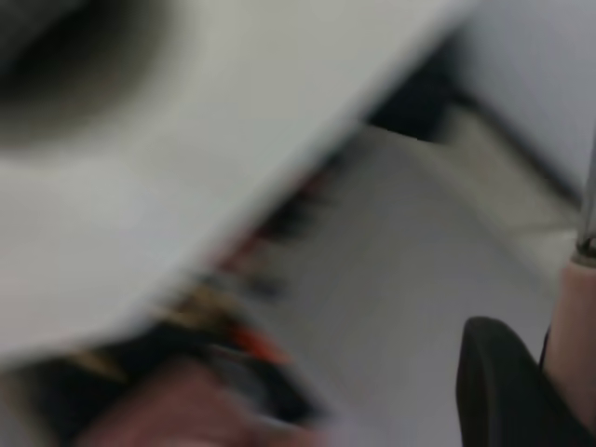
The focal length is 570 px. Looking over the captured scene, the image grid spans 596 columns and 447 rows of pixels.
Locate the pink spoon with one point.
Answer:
(574, 345)

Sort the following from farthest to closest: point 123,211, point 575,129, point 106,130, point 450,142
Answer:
point 450,142
point 575,129
point 123,211
point 106,130

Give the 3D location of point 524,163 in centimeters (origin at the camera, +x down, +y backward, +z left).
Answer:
(-14.3, -122.6, -47.0)

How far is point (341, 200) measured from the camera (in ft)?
5.34

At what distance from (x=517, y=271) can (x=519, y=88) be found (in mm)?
633

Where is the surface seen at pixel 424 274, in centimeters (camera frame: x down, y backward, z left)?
(12.0, -155.4, -32.6)

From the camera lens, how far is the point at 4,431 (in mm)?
1482

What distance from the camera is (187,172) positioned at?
557 mm

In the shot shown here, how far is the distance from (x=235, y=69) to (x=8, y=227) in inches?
8.52

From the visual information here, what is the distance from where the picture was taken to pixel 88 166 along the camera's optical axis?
0.43m

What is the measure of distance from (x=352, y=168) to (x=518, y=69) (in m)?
0.72

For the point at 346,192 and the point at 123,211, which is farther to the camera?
the point at 346,192

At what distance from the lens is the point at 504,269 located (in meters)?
1.50

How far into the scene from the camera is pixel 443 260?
1.54 metres

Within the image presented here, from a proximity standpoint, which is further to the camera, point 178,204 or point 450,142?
point 450,142

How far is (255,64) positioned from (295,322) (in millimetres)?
1206

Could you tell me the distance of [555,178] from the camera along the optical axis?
3.964 feet

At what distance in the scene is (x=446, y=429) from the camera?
1519 mm
